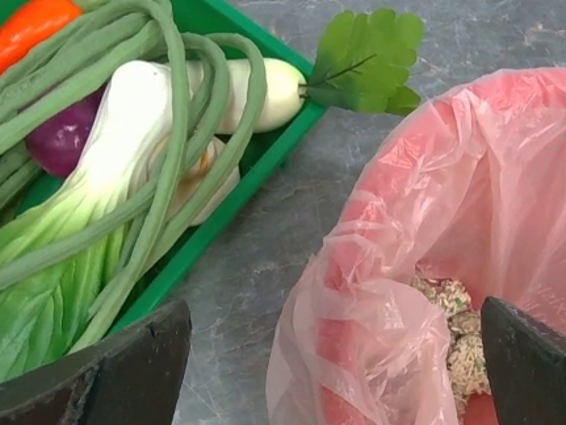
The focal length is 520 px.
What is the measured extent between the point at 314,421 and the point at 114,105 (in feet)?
0.789

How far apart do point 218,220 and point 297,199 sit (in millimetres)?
95

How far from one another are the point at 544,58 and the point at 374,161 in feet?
1.327

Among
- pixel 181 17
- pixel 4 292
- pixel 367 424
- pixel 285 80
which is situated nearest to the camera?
pixel 367 424

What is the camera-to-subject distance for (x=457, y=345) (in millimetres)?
376

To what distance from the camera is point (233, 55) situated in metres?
0.411

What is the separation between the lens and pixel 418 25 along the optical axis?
1.045 ft

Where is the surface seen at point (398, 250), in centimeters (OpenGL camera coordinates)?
(4.6, -1.5, -20.1)

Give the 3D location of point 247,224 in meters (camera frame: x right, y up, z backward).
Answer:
(-0.027, -0.010, -0.418)

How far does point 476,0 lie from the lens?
52.0cm

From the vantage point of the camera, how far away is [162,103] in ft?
1.090

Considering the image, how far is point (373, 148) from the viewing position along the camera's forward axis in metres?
0.452

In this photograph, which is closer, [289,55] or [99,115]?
[99,115]

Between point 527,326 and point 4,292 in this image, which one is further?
point 4,292

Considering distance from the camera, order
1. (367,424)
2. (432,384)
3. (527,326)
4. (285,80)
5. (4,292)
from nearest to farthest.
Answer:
1. (527,326)
2. (367,424)
3. (432,384)
4. (4,292)
5. (285,80)

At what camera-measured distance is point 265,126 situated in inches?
15.28

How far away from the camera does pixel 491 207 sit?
273 millimetres

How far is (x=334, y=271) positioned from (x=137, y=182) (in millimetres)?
194

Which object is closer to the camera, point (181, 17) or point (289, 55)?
point (289, 55)

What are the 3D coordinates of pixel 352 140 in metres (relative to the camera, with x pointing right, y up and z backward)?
(0.062, 0.063, -0.452)

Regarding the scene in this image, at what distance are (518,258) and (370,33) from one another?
177 mm

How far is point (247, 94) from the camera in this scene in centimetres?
34.9

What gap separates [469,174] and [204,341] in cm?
23.4
